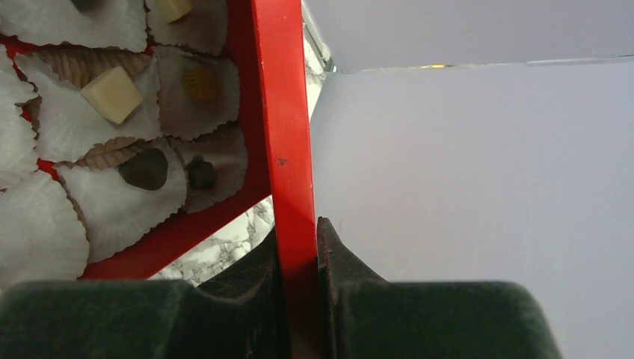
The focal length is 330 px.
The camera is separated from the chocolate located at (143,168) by 9 inches.
